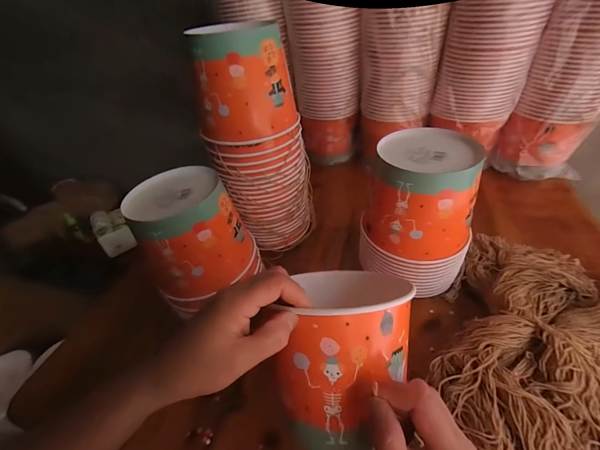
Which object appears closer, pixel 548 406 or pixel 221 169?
pixel 548 406

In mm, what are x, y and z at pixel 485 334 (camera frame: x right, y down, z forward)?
(225, 133, 336)

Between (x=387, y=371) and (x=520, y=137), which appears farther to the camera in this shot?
(x=520, y=137)

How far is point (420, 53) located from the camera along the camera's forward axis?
0.545 meters

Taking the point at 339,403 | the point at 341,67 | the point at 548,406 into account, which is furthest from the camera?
the point at 341,67

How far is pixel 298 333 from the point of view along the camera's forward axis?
0.232 meters

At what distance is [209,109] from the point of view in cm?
39.7

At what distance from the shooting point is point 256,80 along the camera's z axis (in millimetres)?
372

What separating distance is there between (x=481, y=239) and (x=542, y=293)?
0.140 metres

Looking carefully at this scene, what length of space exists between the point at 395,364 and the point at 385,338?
33mm

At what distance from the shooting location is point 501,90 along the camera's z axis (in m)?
0.548

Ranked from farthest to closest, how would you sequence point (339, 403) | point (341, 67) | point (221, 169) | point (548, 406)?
point (341, 67)
point (221, 169)
point (548, 406)
point (339, 403)

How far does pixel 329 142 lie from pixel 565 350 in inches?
23.57

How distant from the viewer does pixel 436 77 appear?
608mm

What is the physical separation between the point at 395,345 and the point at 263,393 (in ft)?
0.665

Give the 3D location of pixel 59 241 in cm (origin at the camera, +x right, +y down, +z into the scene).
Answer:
(-111.5, 7.9, 128.5)

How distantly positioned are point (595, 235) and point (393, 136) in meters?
0.429

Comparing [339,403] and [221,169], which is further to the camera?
[221,169]

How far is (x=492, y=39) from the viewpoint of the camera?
501 millimetres

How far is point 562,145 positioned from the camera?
582 mm

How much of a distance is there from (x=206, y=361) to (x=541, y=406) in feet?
1.074

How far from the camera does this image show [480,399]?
29.6 cm

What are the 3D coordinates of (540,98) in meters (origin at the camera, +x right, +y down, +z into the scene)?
(0.486, -0.255, 0.559)
